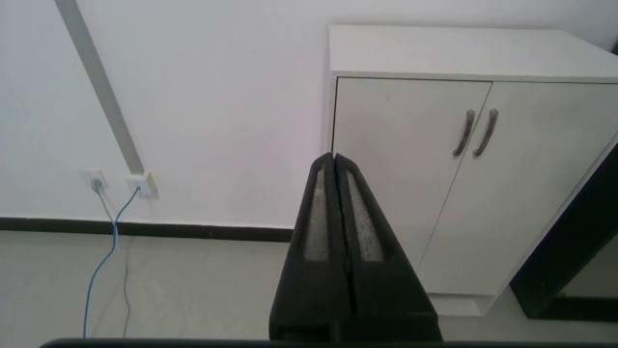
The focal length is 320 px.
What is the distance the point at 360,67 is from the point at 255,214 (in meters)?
0.705

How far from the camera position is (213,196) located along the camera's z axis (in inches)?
39.87

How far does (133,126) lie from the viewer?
2.786 feet

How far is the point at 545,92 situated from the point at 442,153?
0.169 metres

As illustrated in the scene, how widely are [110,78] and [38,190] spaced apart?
1.811 feet

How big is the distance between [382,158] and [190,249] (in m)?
0.812

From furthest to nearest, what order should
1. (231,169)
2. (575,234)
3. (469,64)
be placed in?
(231,169), (575,234), (469,64)

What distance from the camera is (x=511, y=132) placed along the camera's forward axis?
1.709 feet

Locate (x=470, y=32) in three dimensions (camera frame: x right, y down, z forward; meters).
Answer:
(0.328, -0.292, 0.636)

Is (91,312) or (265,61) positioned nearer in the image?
(265,61)

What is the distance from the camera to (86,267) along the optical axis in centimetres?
105.1

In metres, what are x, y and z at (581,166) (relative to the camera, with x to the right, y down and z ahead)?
(0.487, -0.019, 0.561)

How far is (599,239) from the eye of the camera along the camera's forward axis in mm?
662

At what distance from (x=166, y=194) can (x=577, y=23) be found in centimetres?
114.1

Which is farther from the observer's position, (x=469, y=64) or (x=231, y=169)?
(x=231, y=169)

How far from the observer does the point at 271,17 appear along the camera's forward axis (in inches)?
26.29

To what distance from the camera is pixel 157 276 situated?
3.379 feet

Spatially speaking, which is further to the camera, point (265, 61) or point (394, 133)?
point (265, 61)

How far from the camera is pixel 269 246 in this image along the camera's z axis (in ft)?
3.646

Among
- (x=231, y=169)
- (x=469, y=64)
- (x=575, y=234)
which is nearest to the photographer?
(x=469, y=64)

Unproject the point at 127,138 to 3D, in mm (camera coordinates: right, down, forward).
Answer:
(-491, -107, 869)

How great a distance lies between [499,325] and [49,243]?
149.9 centimetres

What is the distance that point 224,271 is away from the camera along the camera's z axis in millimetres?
1045
